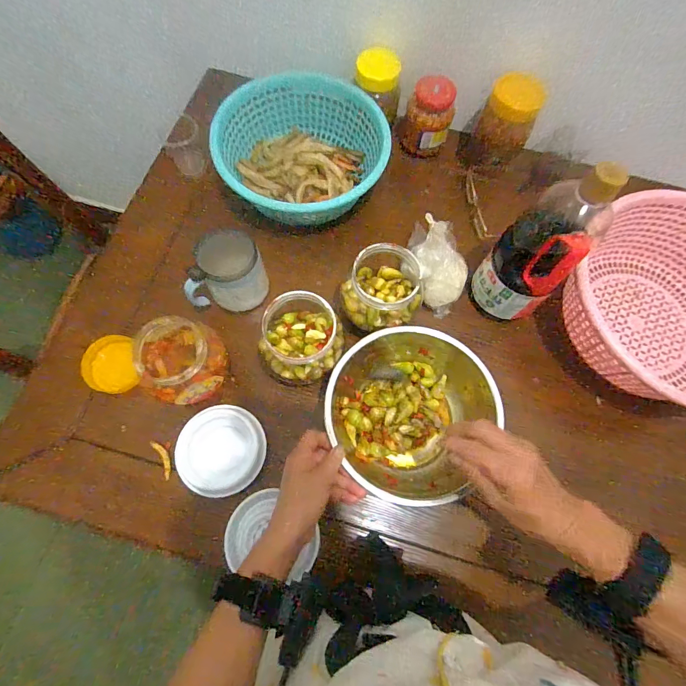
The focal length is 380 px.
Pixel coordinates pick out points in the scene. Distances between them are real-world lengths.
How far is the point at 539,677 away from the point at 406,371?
0.350m

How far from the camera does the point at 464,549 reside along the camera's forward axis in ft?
1.561

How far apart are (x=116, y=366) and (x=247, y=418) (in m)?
0.214

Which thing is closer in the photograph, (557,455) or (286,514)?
(286,514)

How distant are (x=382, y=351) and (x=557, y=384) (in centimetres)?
26.8

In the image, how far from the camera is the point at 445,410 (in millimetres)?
539

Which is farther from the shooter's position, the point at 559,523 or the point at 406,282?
the point at 406,282

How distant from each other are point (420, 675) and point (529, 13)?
84.9 centimetres

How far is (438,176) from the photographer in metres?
0.673

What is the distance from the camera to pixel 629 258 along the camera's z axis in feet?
2.062

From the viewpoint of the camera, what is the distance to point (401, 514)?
507 mm

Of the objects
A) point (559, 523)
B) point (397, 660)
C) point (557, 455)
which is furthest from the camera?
point (557, 455)

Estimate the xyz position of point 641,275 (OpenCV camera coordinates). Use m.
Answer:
(0.488, -0.111, 0.629)

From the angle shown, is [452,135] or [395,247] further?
[452,135]

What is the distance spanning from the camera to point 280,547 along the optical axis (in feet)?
1.200

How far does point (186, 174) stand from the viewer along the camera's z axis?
2.218ft

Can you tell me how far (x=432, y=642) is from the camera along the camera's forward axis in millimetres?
284

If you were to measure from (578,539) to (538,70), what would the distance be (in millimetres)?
708

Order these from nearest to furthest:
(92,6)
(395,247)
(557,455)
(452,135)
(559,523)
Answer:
(559,523) → (395,247) → (557,455) → (452,135) → (92,6)

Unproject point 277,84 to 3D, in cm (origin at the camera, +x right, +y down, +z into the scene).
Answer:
(-10.7, -42.0, 62.6)

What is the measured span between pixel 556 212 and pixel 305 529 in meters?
0.429

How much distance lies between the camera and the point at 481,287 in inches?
22.04

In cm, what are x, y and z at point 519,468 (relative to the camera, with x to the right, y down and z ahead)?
(15.1, 10.7, 32.8)
